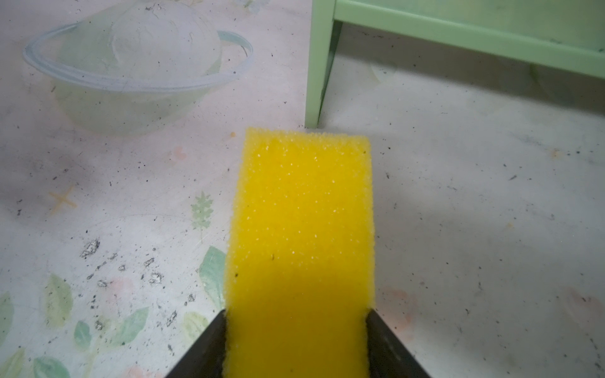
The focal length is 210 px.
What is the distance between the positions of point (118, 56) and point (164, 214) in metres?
0.202

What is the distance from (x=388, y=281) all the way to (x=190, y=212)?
20.0 cm

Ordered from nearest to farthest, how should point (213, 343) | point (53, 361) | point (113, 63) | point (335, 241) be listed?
point (213, 343)
point (335, 241)
point (53, 361)
point (113, 63)

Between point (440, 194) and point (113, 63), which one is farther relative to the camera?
point (113, 63)

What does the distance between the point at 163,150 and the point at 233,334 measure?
8.25 inches

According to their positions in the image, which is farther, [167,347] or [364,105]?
[364,105]

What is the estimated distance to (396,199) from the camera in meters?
0.217

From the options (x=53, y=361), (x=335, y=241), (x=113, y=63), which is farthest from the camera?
(x=113, y=63)

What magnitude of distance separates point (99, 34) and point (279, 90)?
23.9 cm

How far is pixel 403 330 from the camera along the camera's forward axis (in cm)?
18.7

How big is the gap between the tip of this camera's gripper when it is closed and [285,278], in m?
0.019

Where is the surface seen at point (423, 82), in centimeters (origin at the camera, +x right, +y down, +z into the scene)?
(15.3, -13.3, 25.5)

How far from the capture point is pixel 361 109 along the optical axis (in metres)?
0.243

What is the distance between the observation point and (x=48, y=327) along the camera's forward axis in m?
0.184

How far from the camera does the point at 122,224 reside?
207mm

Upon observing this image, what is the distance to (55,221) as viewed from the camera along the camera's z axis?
206mm

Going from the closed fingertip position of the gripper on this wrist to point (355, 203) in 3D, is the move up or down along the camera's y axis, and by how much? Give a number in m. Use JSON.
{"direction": "up", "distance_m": 0.049}

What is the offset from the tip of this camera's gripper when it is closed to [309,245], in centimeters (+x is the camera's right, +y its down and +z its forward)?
(0.7, -3.1, 0.1)

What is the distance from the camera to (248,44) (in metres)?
0.265

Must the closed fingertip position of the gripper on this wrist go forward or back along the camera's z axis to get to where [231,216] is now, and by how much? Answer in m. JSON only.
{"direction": "forward", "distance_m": 0.116}

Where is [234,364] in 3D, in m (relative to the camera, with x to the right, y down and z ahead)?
(-0.024, 0.060, 0.082)

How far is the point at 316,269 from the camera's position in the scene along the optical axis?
0.092 meters

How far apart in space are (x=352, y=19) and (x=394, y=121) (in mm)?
145

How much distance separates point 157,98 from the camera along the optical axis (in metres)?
0.244

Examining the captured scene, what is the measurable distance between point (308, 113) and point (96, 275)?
243 mm

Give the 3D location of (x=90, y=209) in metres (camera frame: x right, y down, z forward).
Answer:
(-0.204, 0.008, 0.210)

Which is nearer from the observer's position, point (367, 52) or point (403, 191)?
point (403, 191)
